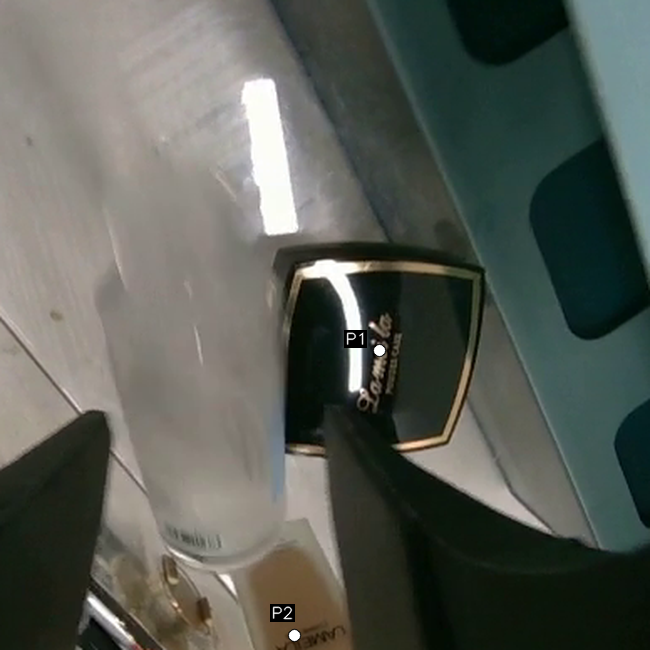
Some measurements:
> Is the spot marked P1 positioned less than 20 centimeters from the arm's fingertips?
Yep
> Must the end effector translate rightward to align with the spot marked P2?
Yep
